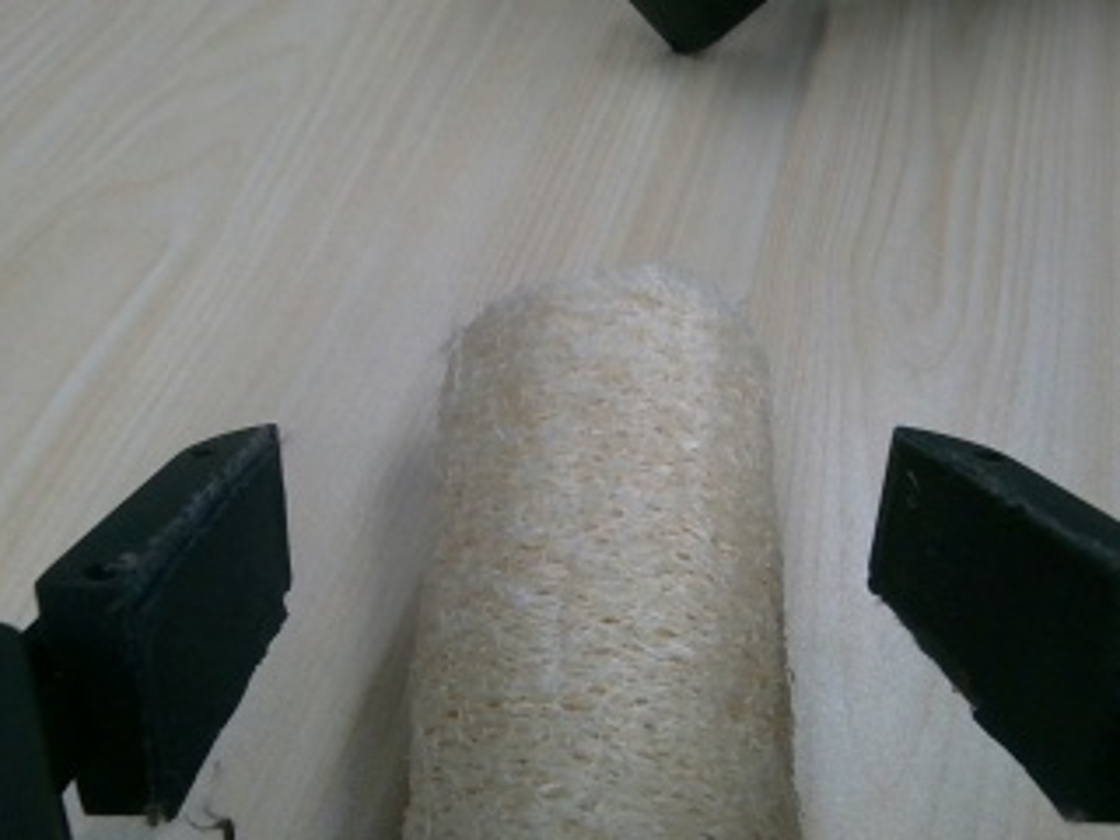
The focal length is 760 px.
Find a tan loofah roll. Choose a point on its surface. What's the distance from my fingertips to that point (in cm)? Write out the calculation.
Where the fingertips would meet: at (579, 470), depth ≈ 11.4 cm
Tan loofah roll: at (603, 722), depth ≈ 7.6 cm
Forward = object depth − fingertip depth = 7.6 − 11.4 = -3.8 cm
Right of the fingertips ≈ -0.1 cm
Down from the fingertips ≈ 2.3 cm
Distance = √(forward² + right² + down²) = √((-3.8)² + (-0.1)² + 2.3²) = 4.4 cm
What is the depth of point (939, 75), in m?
0.200
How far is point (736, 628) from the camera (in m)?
0.085
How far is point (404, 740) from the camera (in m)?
0.120
